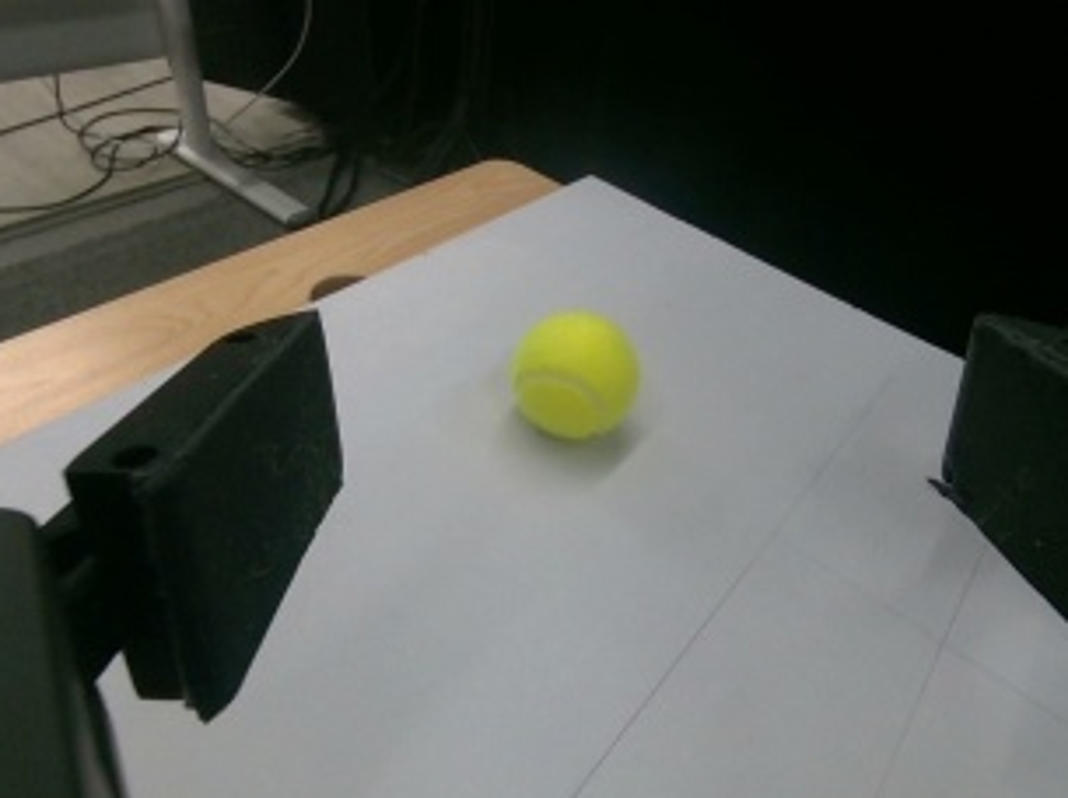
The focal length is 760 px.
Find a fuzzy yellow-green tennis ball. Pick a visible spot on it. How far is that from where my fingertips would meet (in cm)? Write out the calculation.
Where the fingertips would meet: at (628, 387), depth ~ 10.8 cm
Fuzzy yellow-green tennis ball: at (576, 369), depth ~ 37.3 cm
Forward = object depth - fingertip depth = 37.3 - 10.8 = 26.5 cm
Right of the fingertips ~ -1.4 cm
Down from the fingertips ~ -2.0 cm
Total distance = sqrt(forward**2 + right**2 + down**2) = sqrt(26.5**2 + (-1.4)**2 + (-2.0)**2) = 26.6 cm
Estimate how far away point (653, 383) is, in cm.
46.4
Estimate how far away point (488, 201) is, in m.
0.65
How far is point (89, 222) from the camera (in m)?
1.66
